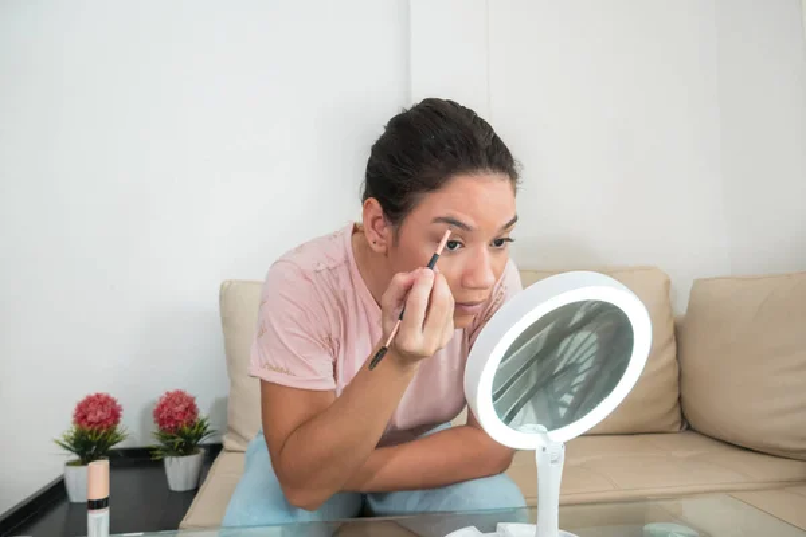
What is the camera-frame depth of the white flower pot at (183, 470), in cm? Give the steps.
Opposite edges: (202, 449), (169, 489)
Physical size across the line of sight: about 12.1 cm
Size in pixels = sqrt((202 - 169)^2 + (489 - 449)^2) = 52 px
Focal length: about 570 px
Distance = focal length * physical size / size in pixels = 570 * 12.1 / 52 = 132.6 cm
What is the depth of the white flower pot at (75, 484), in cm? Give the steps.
Opposite edges: (76, 464), (76, 503)
Physical size across the line of sight: about 8.8 cm
Size in pixels = 503 - 464 = 39 px
Distance = focal length * physical size / size in pixels = 570 * 8.8 / 39 = 128.6 cm
